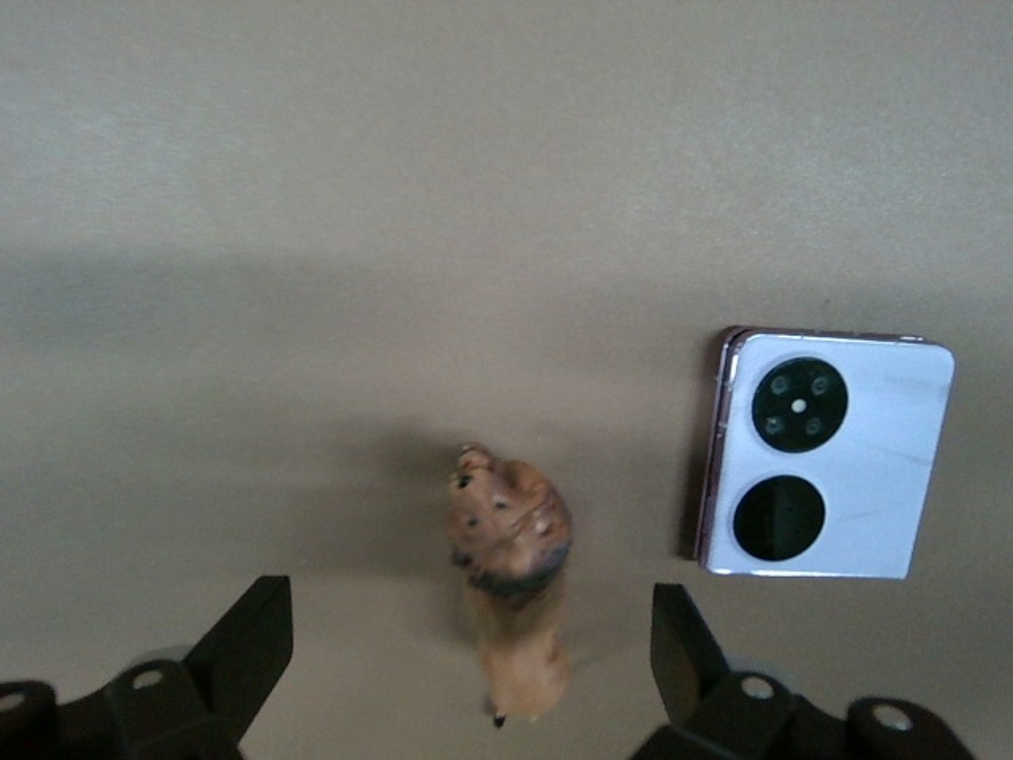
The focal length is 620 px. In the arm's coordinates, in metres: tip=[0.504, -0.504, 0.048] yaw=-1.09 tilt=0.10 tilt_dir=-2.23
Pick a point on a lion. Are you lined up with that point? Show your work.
Lion: pixel (510, 578)
Where the gripper would land: (474, 578)
Gap right in the image ≈ 0.011 m
Gap up in the image ≈ 0.001 m
Image right, in the arm's axes = (cos(yaw), sin(yaw)) = (cos(-1.09), sin(-1.09)) = (0.462, -0.887)
Image up, in the arm's axes = (-sin(yaw), cos(yaw)) = (0.887, 0.462)
Move = gap right · image right + gap up · image up = 0.011 · (0.462, -0.887) + 0.001 · (0.887, 0.462) = (0.006, -0.009) m
Goal = tip + move = (0.504, -0.504) + (0.006, -0.009) = (0.510, -0.513) m
Distance to move = √(0.006² + (-0.009)²) = 0.011 m
Lined up (within 0.02 m)? 0.011 < 0.02, so yes
